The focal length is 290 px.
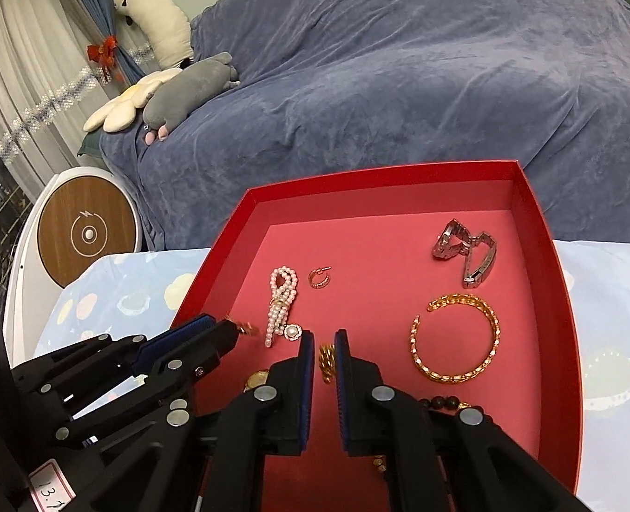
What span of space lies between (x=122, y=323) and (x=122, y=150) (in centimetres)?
96.6

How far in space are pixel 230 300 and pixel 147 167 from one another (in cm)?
95.1

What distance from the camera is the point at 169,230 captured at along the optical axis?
1.061 metres

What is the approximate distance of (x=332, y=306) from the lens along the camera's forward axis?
206mm

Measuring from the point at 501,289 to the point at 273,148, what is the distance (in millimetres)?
659

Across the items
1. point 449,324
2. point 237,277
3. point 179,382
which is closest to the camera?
point 179,382

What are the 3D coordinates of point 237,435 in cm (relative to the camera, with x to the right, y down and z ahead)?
(-2.0, 4.5, 5.9)

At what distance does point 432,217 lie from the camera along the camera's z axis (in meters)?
0.225

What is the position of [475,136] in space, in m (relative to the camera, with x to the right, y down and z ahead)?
(0.330, -0.250, 0.490)

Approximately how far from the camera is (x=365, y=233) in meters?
0.242

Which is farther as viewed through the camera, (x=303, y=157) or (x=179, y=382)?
(x=303, y=157)

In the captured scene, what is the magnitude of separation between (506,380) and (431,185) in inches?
6.03

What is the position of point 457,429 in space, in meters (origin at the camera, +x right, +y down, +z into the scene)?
(0.038, 0.047, 0.060)

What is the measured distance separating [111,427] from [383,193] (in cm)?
23.5

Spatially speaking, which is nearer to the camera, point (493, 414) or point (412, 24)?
point (493, 414)

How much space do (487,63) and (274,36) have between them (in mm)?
858

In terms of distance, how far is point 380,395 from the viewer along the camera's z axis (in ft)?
0.251

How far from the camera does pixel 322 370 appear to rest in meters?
0.174

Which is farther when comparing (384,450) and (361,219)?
(361,219)

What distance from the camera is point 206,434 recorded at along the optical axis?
0.213ft

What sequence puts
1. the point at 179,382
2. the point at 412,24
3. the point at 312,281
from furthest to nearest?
the point at 412,24 → the point at 312,281 → the point at 179,382

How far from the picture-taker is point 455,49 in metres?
0.534

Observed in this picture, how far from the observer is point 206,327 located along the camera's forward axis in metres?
0.155
